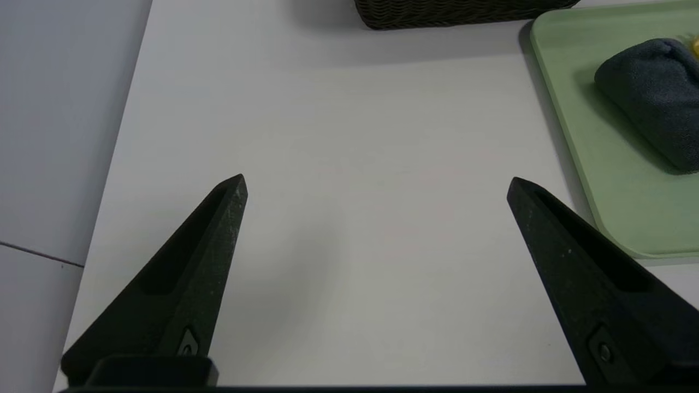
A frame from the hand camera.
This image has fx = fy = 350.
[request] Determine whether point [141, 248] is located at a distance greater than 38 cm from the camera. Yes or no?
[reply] No
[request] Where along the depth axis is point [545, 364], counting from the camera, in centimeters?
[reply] 24.6 cm
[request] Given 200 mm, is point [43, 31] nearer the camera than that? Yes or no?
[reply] No
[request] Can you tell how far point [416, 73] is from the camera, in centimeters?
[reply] 36.1 cm
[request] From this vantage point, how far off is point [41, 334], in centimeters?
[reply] 26.6 cm
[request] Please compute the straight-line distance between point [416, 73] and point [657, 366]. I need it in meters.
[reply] 0.338 m
